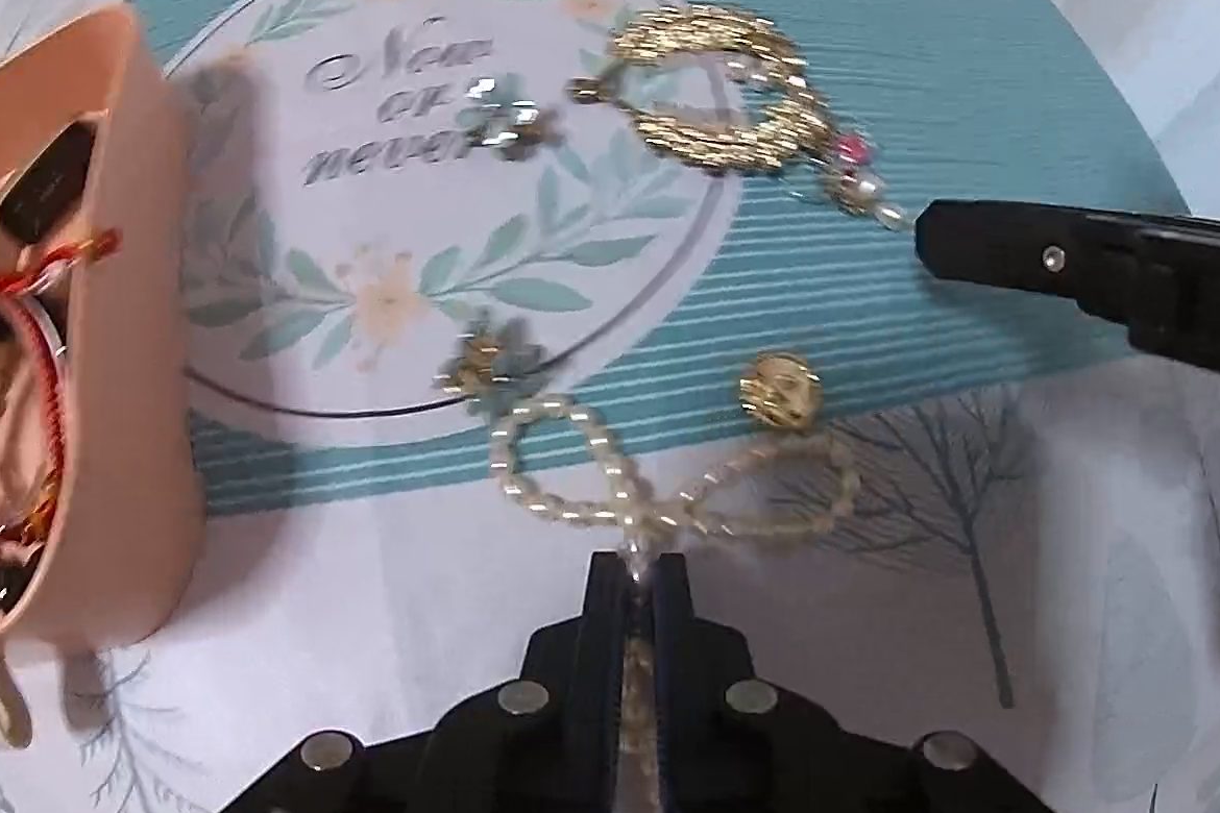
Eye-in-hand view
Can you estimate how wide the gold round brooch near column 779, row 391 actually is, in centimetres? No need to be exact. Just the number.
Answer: 2
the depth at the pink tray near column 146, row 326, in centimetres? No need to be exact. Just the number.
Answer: 11
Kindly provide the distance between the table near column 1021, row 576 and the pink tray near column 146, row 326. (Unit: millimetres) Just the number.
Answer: 222
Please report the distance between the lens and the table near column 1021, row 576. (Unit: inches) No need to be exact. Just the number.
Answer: 6
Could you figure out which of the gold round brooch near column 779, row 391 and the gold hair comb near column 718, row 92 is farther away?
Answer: gold hair comb
